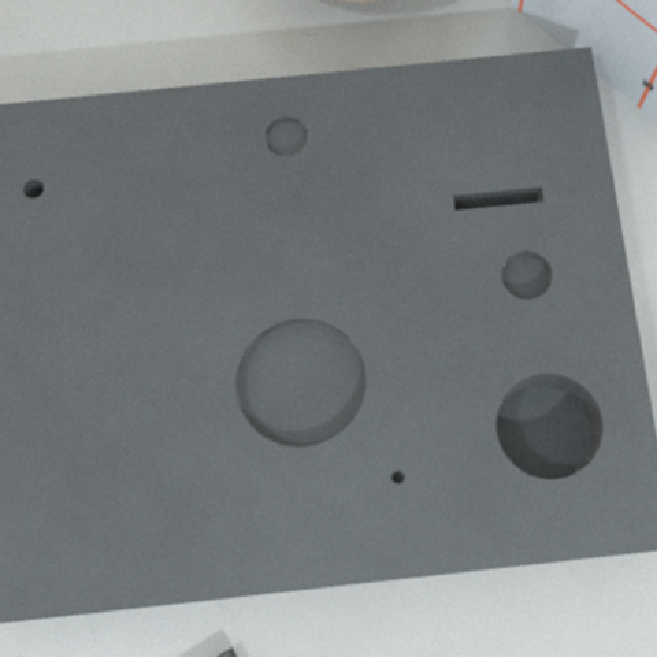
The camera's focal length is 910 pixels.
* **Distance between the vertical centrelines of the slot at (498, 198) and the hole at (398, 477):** 3.7 inches
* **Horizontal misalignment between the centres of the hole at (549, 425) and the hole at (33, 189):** 7.1 inches
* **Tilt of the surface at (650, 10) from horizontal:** 90 degrees
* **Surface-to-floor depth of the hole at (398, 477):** 0.2 inches
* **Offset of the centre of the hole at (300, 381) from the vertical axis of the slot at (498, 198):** 3.4 inches
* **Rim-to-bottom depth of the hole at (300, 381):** 0.2 inches
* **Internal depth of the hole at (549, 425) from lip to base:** 0.8 inches
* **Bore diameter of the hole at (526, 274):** 0.6 inches
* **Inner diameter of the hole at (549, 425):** 1.3 inches
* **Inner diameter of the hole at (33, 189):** 0.3 inches
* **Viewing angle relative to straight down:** 15 degrees
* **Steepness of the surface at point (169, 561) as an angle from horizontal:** 0 degrees
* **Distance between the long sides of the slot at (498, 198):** 0.2 inches
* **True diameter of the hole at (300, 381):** 1.6 inches
